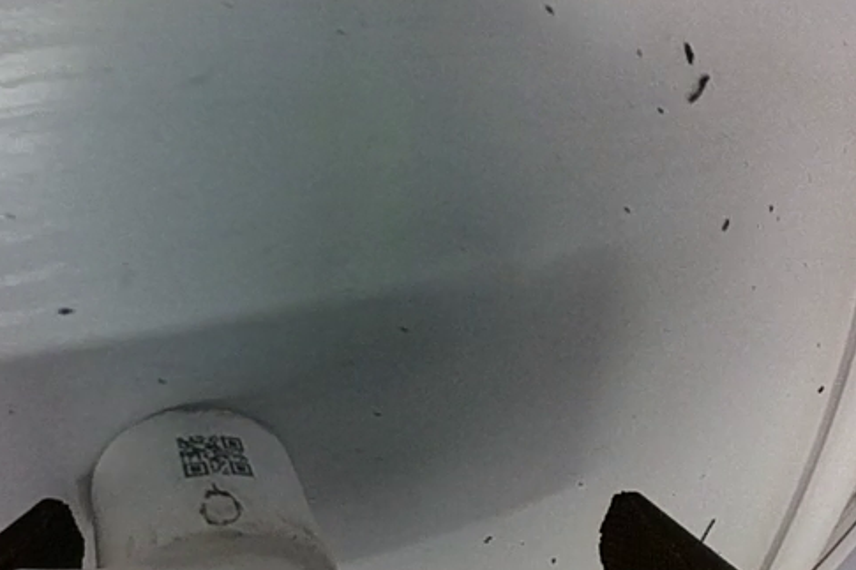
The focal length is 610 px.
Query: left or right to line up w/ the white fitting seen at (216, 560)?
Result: Going by the photo, left.
